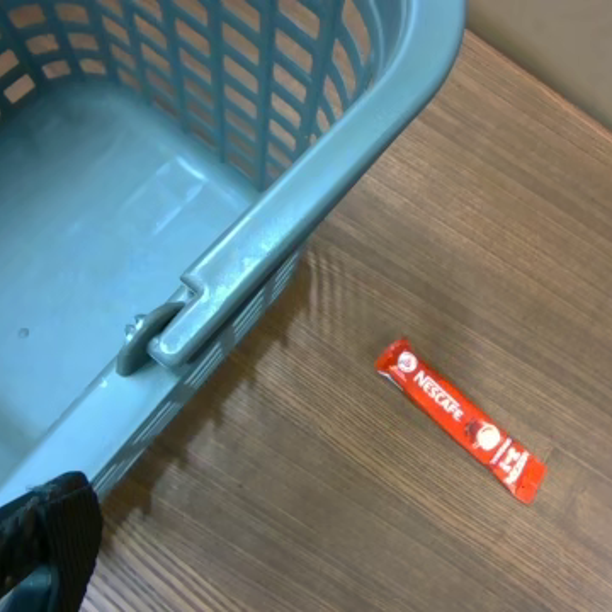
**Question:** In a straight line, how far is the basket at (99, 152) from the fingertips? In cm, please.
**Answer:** 39.8

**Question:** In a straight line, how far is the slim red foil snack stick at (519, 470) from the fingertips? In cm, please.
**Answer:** 35.3

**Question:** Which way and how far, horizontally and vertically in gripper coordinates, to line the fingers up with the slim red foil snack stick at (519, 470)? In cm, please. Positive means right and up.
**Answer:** (10.9, -22.3)

